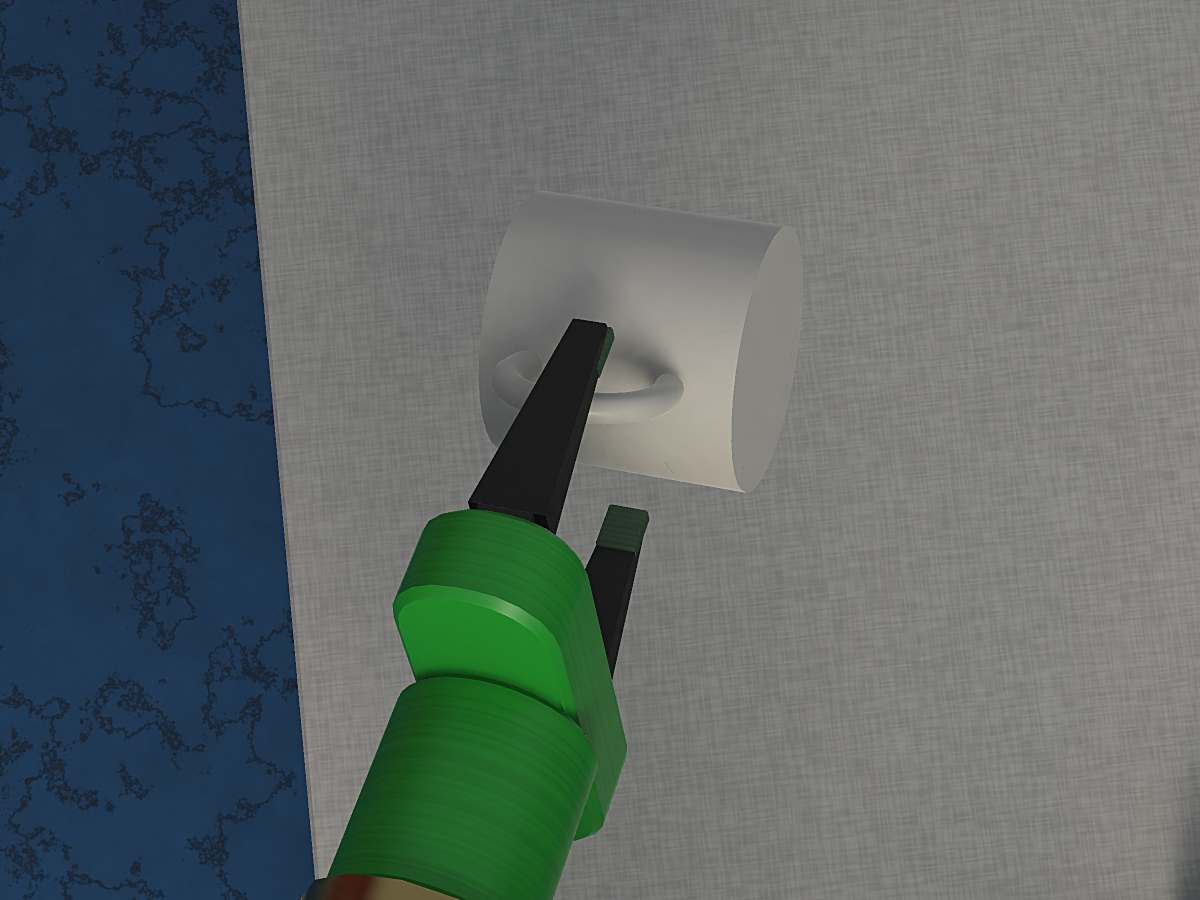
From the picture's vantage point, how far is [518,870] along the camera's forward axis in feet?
2.432

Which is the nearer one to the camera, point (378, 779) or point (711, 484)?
point (378, 779)

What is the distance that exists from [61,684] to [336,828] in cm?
83.7

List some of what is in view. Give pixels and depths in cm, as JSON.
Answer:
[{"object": "mug", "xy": [670, 327], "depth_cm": 83.0}]

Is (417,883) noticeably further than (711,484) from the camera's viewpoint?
No

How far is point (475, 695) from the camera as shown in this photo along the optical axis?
2.499 ft

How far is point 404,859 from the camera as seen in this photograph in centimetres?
73.2

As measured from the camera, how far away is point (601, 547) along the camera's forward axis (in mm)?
886

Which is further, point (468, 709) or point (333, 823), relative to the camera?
point (333, 823)

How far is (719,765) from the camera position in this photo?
3.861 ft

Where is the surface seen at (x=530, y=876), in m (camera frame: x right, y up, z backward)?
(-0.020, -0.122, -0.745)

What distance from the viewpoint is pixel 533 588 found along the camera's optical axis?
74.0cm

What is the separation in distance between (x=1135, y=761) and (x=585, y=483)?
279 millimetres

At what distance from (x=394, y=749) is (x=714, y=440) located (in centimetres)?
15.1

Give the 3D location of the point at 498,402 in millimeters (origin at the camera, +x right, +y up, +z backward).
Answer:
(-33, 16, -855)

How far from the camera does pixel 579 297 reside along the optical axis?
33.03 inches

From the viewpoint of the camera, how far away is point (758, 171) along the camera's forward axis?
1223 millimetres

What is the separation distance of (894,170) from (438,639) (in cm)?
53.4
